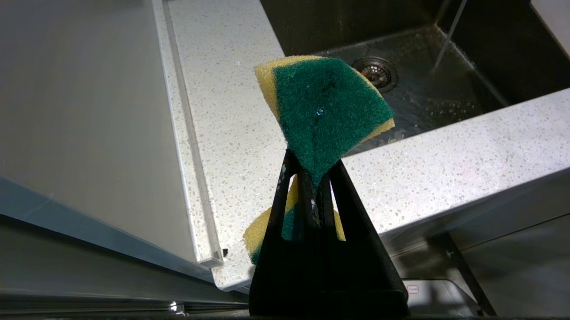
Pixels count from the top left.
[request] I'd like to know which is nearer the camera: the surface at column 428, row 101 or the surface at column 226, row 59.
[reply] Looks like the surface at column 226, row 59.
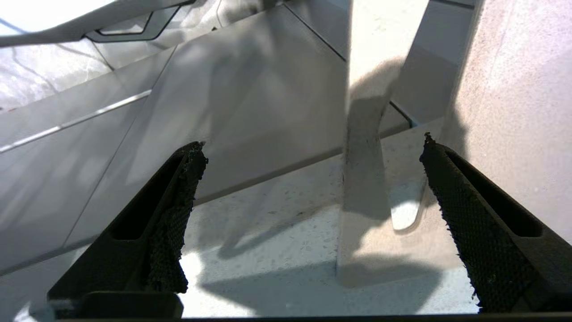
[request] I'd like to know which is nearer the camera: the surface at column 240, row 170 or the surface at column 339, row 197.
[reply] Looks like the surface at column 339, row 197.
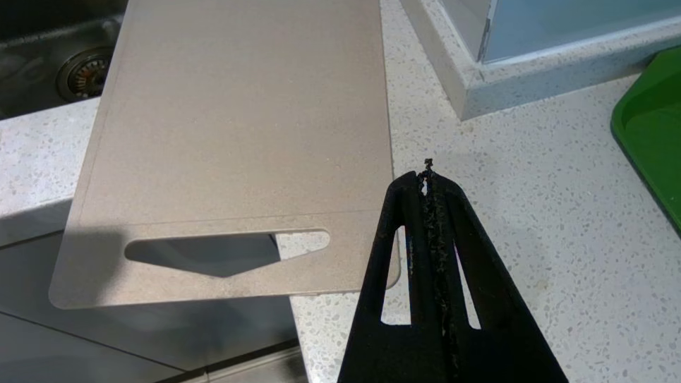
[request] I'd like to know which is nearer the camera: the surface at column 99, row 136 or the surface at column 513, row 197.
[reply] Looks like the surface at column 513, row 197.
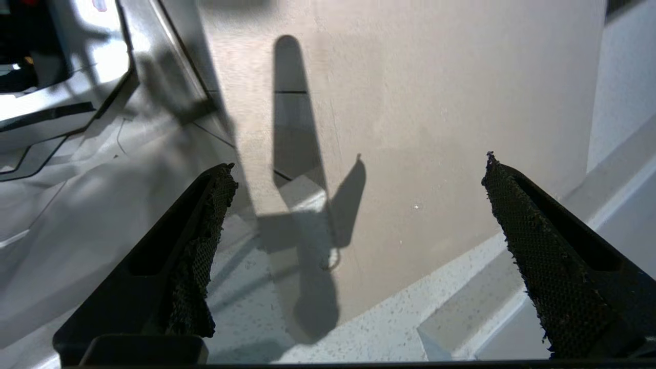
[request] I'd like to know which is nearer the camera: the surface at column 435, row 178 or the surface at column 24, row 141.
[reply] Looks like the surface at column 435, row 178.
